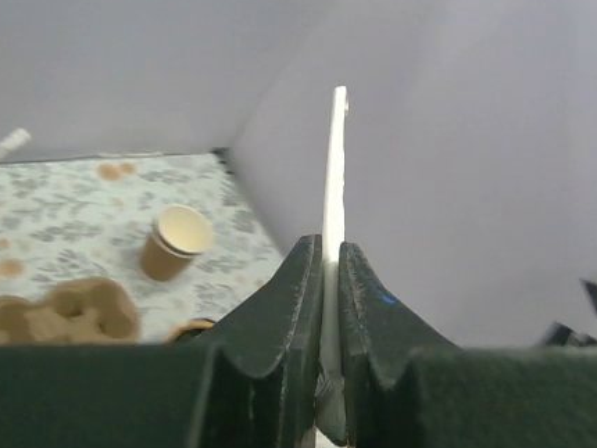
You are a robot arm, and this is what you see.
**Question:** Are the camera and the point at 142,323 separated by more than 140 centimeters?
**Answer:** nope

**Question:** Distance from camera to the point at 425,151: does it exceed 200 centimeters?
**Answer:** nope

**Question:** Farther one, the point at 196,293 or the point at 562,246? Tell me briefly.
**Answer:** It's the point at 196,293.

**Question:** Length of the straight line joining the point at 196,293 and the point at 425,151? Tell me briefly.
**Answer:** That's roughly 43.7 centimeters.

